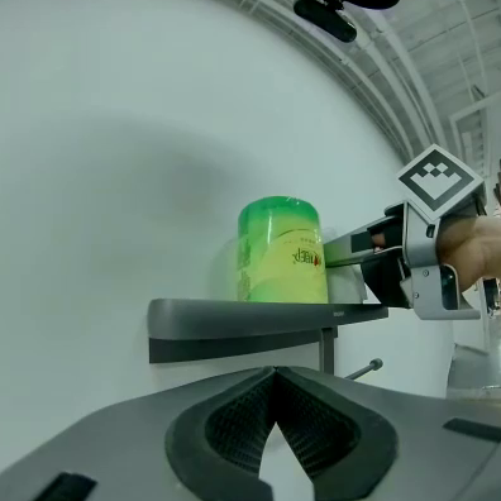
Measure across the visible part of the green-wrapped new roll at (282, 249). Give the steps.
True size ≈ 7.6 cm
Opposite edges: (238, 249), (321, 249)
Size in the image = 321 - 238 = 83 px
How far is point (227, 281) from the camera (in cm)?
20.8
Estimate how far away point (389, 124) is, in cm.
135.5
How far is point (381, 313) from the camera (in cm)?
22.6
